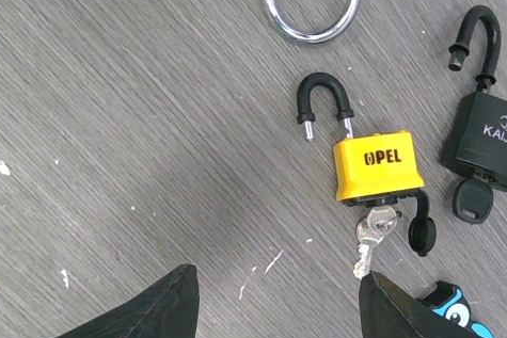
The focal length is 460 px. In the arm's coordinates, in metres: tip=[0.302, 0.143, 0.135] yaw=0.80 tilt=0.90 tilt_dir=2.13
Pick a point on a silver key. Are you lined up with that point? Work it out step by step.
Silver key: pixel (377, 225)
Where the gripper would land if it went straight down: (222, 252)
Error right in the image ≈ 0.091 m
Error up in the image ≈ 0.016 m
Image right, in the arm's axes = (cos(yaw), sin(yaw)) = (cos(0.80), sin(0.80)) = (0.697, 0.717)
Image up, in the arm's axes = (-sin(yaw), cos(yaw)) = (-0.717, 0.697)
Move = error right × image right + error up × image up = 0.091 × (0.697, 0.717) + 0.016 × (-0.717, 0.697) = (0.052, 0.076) m
Target = tip + move = (0.302, 0.143) + (0.052, 0.076) = (0.354, 0.219) m
Length of the move = √(0.052² + 0.076²) = 0.092 m
Lined up (within 0.02 m)? 0.092 ≥ 0.02, so no
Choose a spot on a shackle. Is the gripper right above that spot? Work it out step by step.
Shackle: pixel (478, 14)
Where the gripper would land if it went straight down: (222, 252)
Error right in the image ≈ 0.153 m
Error up in the image ≈ 0.146 m
Image right, in the arm's axes = (cos(yaw), sin(yaw)) = (cos(0.80), sin(0.80)) = (0.697, 0.717)
Image up, in the arm's axes = (-sin(yaw), cos(yaw)) = (-0.717, 0.697)
Move = error right × image right + error up × image up = 0.153 × (0.697, 0.717) + 0.146 × (-0.717, 0.697) = (0.002, 0.211) m
Target = tip + move = (0.302, 0.143) + (0.002, 0.211) = (0.304, 0.354) m
Length of the move = √(0.002² + 0.211²) = 0.211 m
Lined up (within 0.02 m)? 0.211 ≥ 0.02, so no
